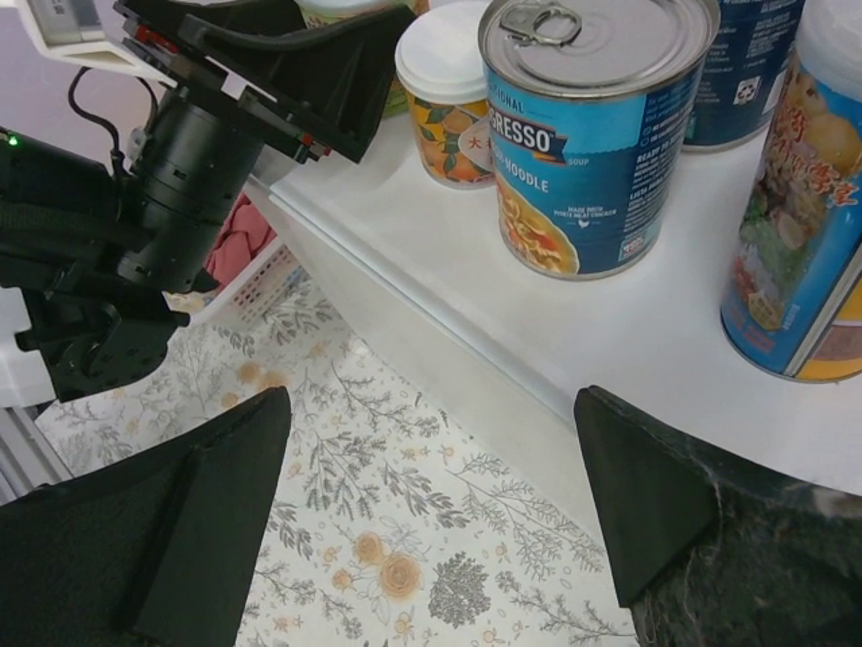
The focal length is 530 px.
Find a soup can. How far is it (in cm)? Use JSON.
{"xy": [594, 80], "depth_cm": 17.8}
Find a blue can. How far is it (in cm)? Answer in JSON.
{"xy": [749, 53], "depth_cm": 22.2}
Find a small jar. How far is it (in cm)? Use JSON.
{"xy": [438, 59], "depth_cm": 25.4}
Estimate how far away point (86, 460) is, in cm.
63.8
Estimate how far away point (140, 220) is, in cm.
27.9
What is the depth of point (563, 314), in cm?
25.7
